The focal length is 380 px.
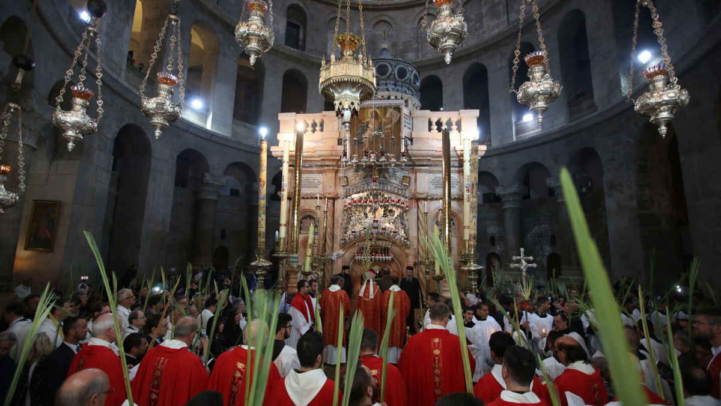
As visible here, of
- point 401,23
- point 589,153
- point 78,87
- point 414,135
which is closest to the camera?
point 78,87

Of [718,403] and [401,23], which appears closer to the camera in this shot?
[718,403]

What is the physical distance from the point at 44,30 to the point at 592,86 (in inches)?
716

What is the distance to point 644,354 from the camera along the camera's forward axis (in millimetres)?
4055

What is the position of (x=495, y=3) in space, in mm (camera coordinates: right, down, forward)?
(7022, -10354, 20000)

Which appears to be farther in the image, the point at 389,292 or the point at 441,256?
the point at 389,292

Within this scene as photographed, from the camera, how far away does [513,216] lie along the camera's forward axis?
18.2m

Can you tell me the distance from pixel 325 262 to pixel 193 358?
811 centimetres

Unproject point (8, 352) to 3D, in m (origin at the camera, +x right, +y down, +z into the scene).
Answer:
(-3.08, 1.30, 3.36)

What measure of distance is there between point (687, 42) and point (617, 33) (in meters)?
3.60

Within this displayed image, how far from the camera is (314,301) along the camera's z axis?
7.49 metres

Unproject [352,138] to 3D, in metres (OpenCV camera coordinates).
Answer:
(-0.26, -2.08, 12.30)

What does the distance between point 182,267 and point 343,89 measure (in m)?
13.4

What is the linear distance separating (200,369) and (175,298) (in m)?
2.79

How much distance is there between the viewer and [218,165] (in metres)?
17.6

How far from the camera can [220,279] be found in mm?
13031

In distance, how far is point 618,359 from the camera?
46cm

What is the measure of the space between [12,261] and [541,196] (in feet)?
66.8

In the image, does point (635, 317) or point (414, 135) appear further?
point (414, 135)

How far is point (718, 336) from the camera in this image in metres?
3.77

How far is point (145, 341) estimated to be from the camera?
3779 millimetres

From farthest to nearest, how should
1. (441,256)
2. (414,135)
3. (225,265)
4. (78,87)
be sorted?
(225,265) → (414,135) → (78,87) → (441,256)

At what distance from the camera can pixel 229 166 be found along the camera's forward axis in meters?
19.6
